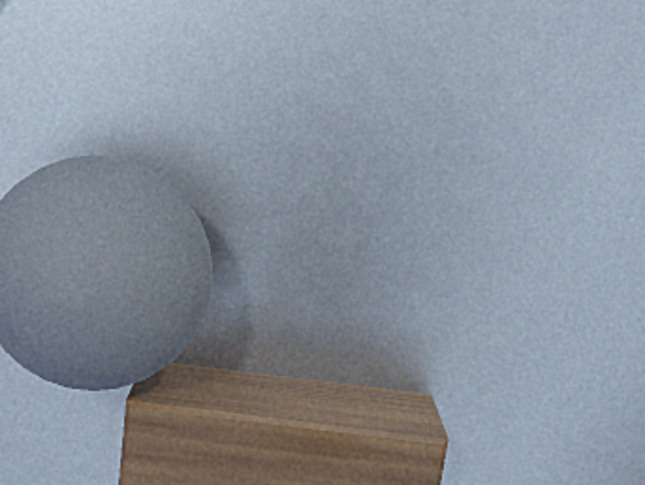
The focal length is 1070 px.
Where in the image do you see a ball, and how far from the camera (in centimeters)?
(93,273), 16.0 centimeters

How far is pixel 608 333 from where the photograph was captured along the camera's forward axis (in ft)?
0.675

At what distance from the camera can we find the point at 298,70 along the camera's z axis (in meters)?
0.194

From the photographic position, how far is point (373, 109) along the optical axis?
19.6 cm

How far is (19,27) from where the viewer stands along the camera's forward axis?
19.1 centimetres

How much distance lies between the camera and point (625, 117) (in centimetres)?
19.8

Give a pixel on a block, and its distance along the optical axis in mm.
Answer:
(273,463), 183 mm
